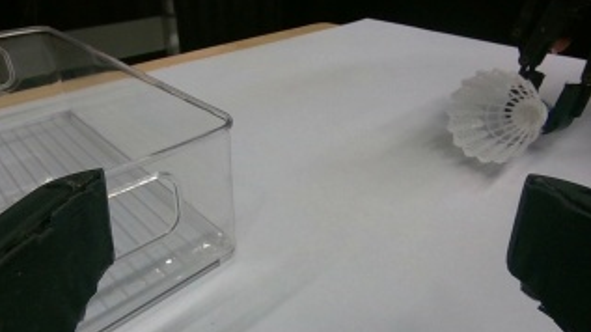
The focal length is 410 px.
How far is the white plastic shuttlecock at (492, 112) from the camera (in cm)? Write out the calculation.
Physical span ~ 6.2 cm
Endpoints: (464, 80), (522, 147)
Span in pixels = sqrt((522 - 464)**2 + (147 - 80)**2) = 89 px
Distance from the camera = focal length * physical span / span in pixels = 410 * 6.2 / 89 = 28.6 cm
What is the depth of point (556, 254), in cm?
7.5
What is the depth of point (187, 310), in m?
0.188
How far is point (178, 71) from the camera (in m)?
0.470
